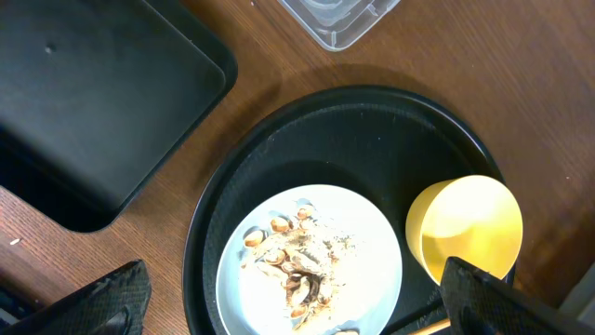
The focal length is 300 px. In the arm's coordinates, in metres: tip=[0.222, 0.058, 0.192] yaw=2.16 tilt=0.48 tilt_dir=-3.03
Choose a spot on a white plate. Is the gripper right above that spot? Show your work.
White plate: pixel (248, 310)
Where the gripper would land: (248, 196)
Gap right in the image ~ 0.000 m
Gap up in the image ~ -0.113 m
Image right, in the arm's axes = (cos(yaw), sin(yaw)) = (cos(2.16), sin(2.16)) = (-0.556, 0.831)
Image up, in the arm's axes = (-sin(yaw), cos(yaw)) = (-0.831, -0.556)
Move = gap right * image right + gap up * image up = 0.000 * (-0.556, 0.831) + (-0.113) * (-0.831, -0.556) = (0.094, 0.063) m
Target = tip + move = (0.222, 0.058) + (0.094, 0.063) = (0.316, 0.121) m
Length of the move = sqrt(0.094**2 + 0.063**2) = 0.113 m
Lined up (within 0.02 m)? 0.113 >= 0.02, so no
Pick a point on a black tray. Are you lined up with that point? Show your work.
Black tray: pixel (118, 71)
Where the gripper would land: (248, 196)
Gap right in the image ~ -0.113 m
Gap up in the image ~ 0.112 m
Image right, in the arm's axes = (cos(yaw), sin(yaw)) = (cos(2.16), sin(2.16)) = (-0.556, 0.831)
Image up, in the arm's axes = (-sin(yaw), cos(yaw)) = (-0.831, -0.556)
Move = gap right * image right + gap up * image up = -0.113 * (-0.556, 0.831) + 0.112 * (-0.831, -0.556) = (-0.030, -0.156) m
Target = tip + move = (0.222, 0.058) + (-0.030, -0.156) = (0.192, -0.098) m
Length of the move = sqrt((-0.030)**2 + (-0.156)**2) = 0.159 m
Lined up (within 0.02 m)? 0.159 >= 0.02, so no
